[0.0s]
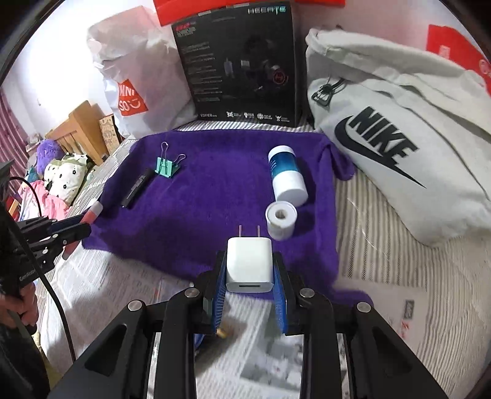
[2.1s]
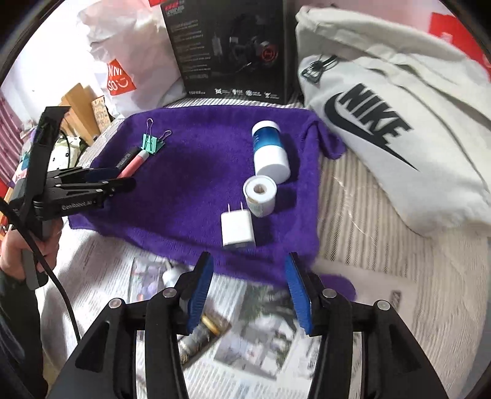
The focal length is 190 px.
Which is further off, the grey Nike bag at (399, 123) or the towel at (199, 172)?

The towel.

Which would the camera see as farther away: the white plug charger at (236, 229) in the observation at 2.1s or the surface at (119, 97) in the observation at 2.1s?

The surface at (119, 97) in the observation at 2.1s.

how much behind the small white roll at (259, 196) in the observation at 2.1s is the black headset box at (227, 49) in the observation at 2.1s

5.8 cm.

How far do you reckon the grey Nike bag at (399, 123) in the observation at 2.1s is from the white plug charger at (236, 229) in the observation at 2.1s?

18.7 cm.

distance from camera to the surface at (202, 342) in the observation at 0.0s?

14.5 cm.

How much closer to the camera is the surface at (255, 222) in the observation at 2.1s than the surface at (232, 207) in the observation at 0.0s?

3.9 cm.

